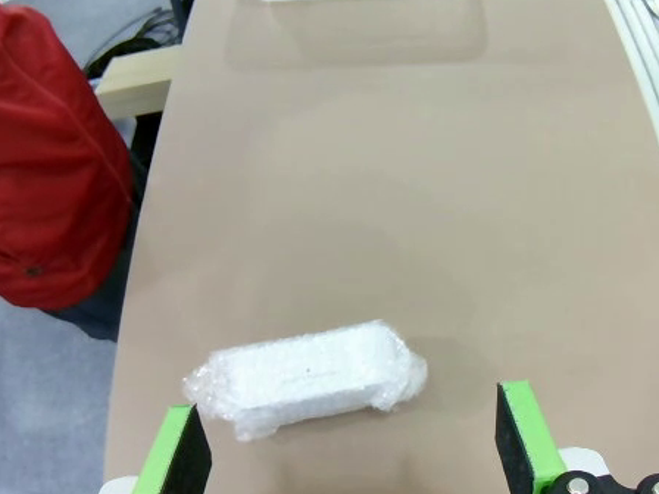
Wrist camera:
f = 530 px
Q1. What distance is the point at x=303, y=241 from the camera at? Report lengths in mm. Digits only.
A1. 541

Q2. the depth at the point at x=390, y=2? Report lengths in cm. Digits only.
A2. 67.0

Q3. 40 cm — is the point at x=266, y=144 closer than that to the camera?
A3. no

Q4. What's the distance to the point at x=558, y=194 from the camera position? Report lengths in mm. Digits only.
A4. 521

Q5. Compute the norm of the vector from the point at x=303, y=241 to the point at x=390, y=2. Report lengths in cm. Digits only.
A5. 36.7

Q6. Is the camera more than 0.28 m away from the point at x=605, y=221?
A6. yes

